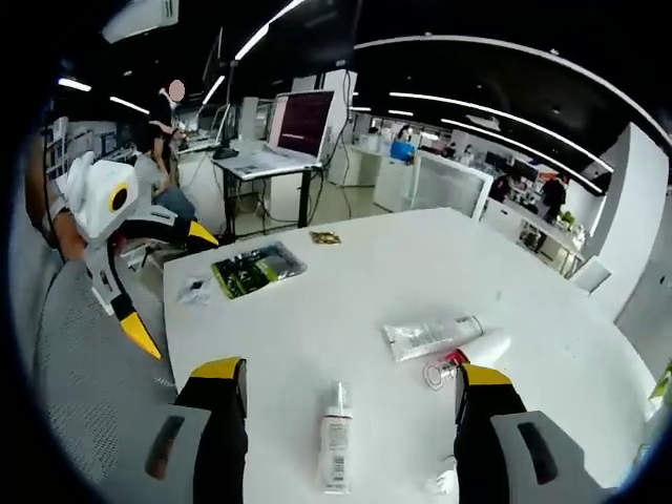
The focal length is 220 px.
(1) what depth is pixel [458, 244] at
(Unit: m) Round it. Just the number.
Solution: 0.64
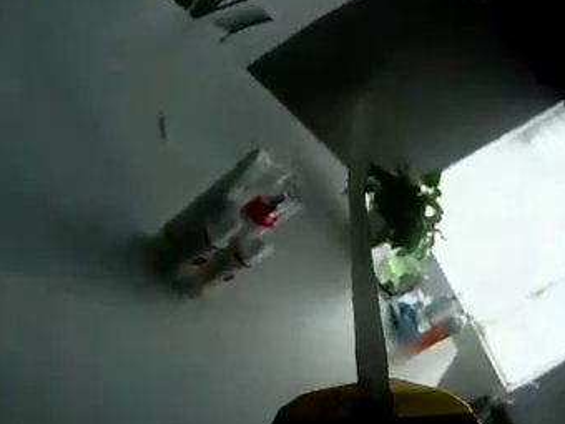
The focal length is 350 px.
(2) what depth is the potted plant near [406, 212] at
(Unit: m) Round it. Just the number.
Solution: 1.17
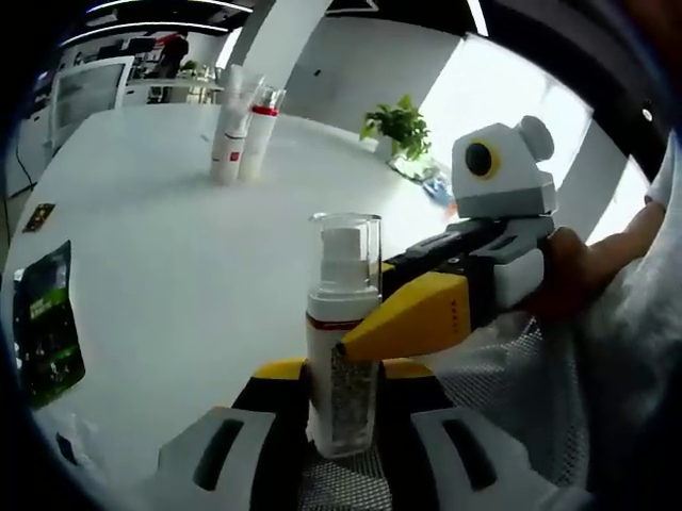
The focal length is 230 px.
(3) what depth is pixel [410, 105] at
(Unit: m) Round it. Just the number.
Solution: 0.98
